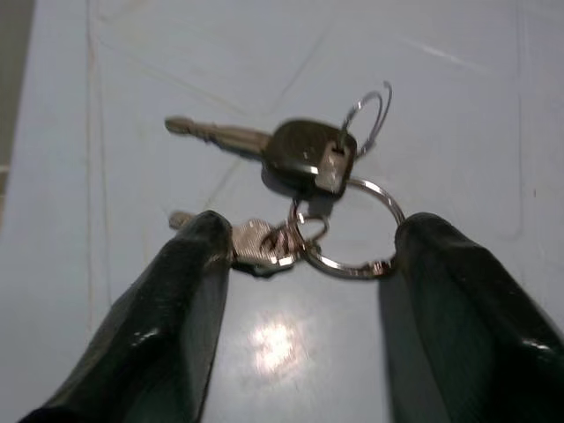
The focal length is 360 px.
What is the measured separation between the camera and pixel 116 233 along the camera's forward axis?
10.6 cm

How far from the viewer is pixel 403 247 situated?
0.318 feet

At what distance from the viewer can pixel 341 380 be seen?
8.9cm

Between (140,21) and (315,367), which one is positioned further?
(140,21)

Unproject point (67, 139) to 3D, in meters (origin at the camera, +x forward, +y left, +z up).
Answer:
(0.127, 0.076, 0.024)

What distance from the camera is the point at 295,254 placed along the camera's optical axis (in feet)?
0.349

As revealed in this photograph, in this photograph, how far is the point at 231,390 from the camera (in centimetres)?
8.4

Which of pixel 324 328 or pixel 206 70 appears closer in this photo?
pixel 324 328

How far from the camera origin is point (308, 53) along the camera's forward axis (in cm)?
17.8

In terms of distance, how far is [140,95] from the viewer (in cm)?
14.5

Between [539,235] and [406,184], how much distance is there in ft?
0.160

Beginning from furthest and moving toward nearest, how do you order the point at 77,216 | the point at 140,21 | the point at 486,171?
the point at 140,21
the point at 486,171
the point at 77,216

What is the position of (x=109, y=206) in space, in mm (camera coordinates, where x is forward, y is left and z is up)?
(112, 54, 0)

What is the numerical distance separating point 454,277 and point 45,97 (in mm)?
155

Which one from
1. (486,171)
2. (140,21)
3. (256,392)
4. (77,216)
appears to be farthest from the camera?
(140,21)

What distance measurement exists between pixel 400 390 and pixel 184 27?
18.2 centimetres

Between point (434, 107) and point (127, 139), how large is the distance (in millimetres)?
131

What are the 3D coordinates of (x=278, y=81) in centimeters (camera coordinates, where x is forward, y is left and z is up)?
(16.1, 0.1, 5.6)

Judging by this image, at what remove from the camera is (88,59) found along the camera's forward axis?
157 mm

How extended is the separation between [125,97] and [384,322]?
0.418 feet

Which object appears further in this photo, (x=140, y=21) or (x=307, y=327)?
(x=140, y=21)

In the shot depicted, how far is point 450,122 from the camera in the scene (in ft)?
0.509

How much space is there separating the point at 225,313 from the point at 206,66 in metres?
0.115
